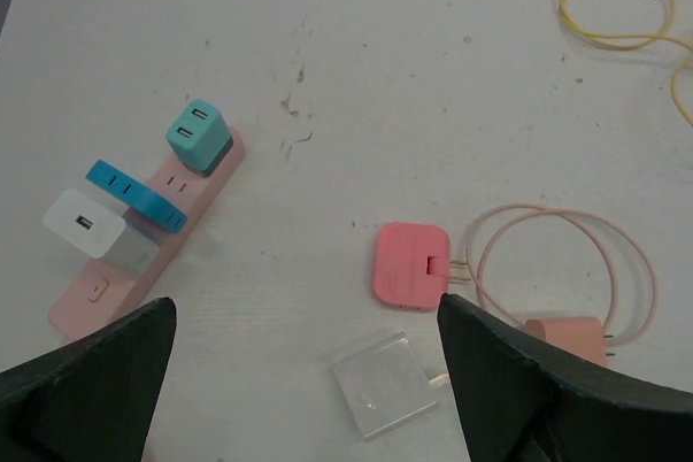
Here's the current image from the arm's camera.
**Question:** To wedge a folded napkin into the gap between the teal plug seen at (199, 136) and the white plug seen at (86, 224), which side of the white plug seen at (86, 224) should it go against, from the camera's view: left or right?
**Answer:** right

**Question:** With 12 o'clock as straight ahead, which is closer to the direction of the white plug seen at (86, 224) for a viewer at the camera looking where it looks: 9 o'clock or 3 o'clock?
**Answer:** 9 o'clock

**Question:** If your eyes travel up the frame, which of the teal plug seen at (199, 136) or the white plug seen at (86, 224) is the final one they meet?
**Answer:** the teal plug

